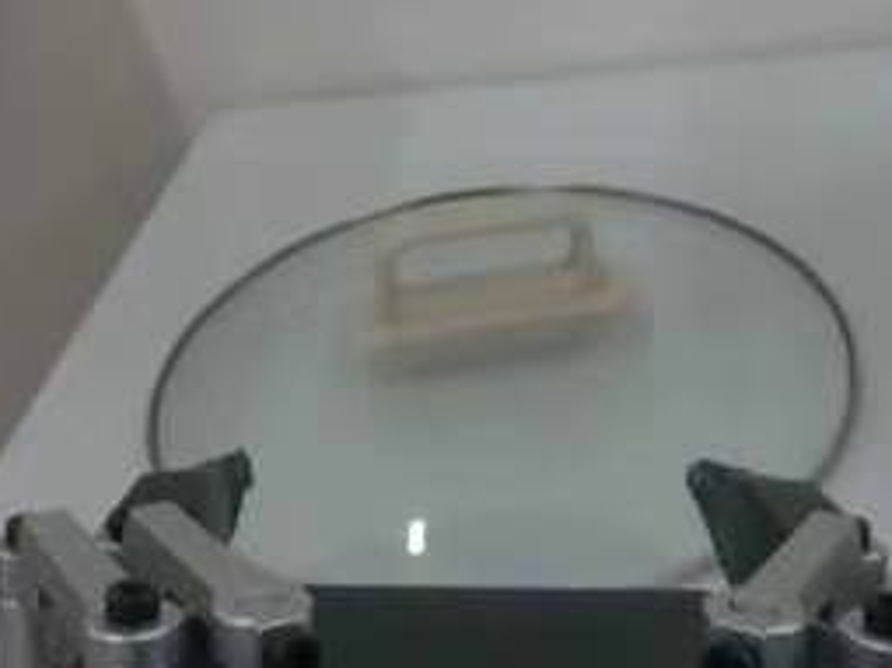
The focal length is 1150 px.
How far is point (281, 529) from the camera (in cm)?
40.0
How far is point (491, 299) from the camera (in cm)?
45.5
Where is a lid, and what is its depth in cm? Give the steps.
Pixel: (480, 365)
Edge pixels: (159, 388), (855, 388)
Span in pixels = 855 − 159 = 696 px
Real span ≈ 27.7 cm
Depth = focal length × real span / span in pixels = 1150 × 27.7 / 696 = 45.8 cm
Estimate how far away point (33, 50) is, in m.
0.75
